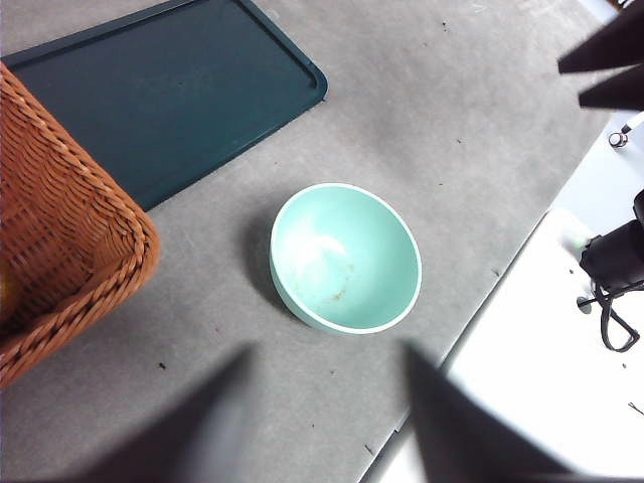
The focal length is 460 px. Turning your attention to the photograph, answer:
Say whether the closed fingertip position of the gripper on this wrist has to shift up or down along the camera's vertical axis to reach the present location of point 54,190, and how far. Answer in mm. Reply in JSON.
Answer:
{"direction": "up", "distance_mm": 63}

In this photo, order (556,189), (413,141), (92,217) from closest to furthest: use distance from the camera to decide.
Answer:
(92,217), (413,141), (556,189)

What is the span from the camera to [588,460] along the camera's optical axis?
1.323ft

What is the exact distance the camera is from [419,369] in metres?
0.102

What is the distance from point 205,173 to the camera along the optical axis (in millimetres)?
382

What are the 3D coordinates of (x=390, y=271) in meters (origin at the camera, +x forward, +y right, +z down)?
(0.379, 0.051, 0.024)

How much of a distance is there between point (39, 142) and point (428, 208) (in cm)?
33.3

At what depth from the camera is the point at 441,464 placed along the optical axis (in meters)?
0.094

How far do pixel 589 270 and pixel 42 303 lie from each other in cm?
51.0

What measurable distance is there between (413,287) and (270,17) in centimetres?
33.7

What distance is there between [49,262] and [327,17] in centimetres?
40.1

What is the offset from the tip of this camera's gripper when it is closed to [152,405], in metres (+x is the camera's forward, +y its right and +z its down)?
(0.173, -0.115, 0.075)

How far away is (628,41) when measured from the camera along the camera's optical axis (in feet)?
0.644

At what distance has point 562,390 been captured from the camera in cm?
42.5

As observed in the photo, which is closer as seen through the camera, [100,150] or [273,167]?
[100,150]

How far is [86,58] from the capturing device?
38.4 cm

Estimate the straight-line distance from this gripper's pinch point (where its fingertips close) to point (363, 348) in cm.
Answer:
25.6

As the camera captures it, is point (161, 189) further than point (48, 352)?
Yes

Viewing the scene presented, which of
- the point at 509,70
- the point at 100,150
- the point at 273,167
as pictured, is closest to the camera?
the point at 100,150

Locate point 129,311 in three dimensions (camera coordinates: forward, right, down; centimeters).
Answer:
(31.5, -13.7, 4.7)

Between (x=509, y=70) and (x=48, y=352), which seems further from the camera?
(x=509, y=70)

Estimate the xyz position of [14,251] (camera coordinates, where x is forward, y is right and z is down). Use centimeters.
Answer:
(29.7, -20.4, 0.6)

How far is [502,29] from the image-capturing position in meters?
0.670

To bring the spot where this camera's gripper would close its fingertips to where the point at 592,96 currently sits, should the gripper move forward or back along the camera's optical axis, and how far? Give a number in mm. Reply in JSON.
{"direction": "forward", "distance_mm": 105}

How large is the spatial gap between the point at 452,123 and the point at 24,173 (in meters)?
0.426

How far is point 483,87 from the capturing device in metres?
0.591

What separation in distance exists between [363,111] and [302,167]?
0.371 ft
